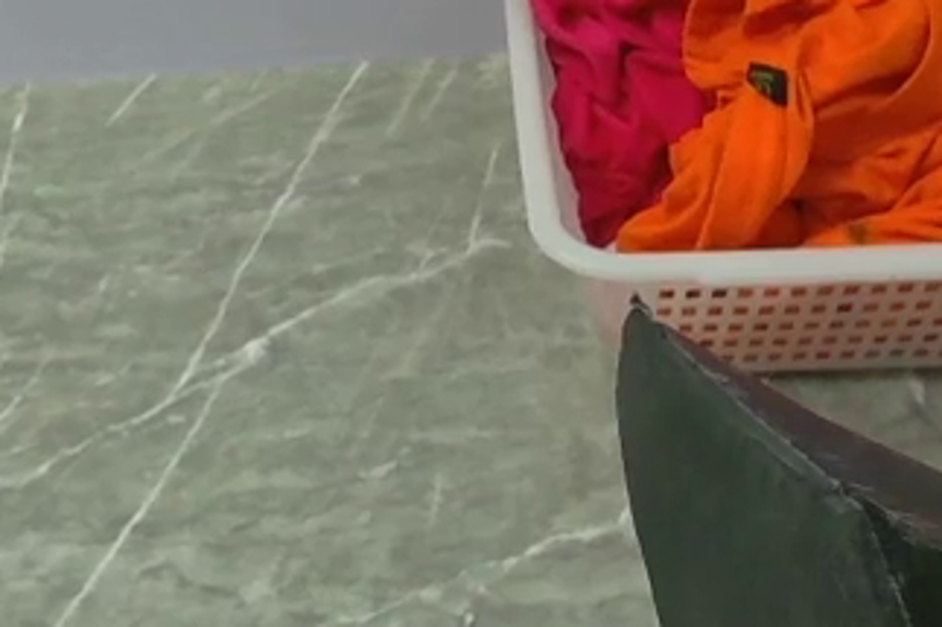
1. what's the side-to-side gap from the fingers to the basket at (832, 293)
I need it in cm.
20.6 centimeters right or so.
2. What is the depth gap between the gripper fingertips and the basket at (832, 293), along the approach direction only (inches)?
The basket at (832, 293) is 7.4 inches ahead.
